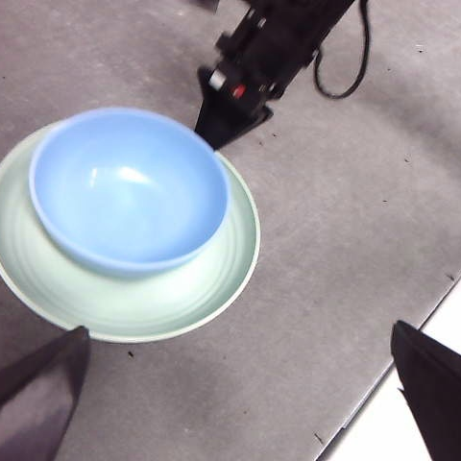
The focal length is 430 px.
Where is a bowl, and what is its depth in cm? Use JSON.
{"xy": [125, 187], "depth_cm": 32.4}
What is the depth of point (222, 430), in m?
0.324
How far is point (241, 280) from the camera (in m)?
0.306
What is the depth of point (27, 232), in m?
0.281
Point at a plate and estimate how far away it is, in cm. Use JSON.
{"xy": [169, 299], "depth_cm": 30.1}
